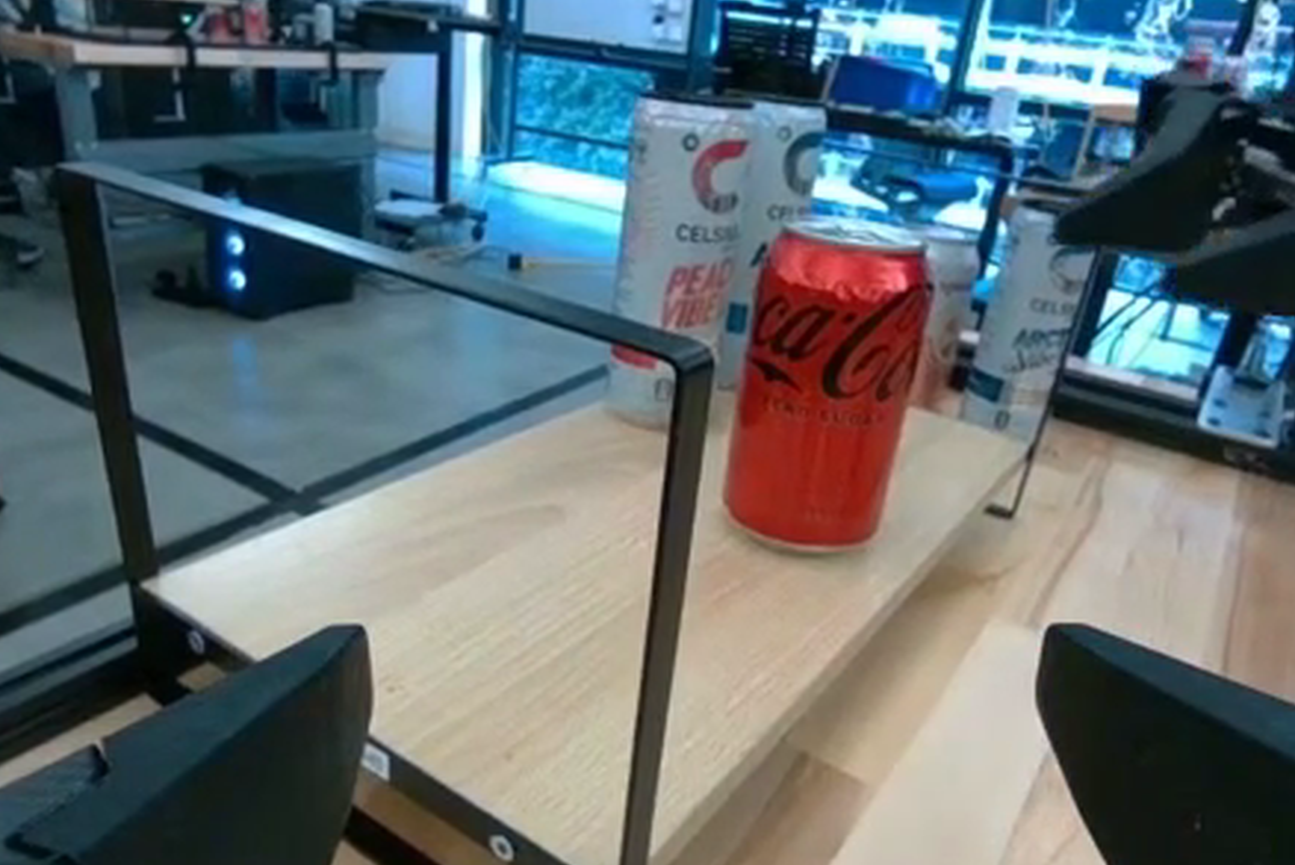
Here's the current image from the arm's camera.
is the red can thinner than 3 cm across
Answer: no
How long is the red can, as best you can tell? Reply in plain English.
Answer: 13.0 cm.
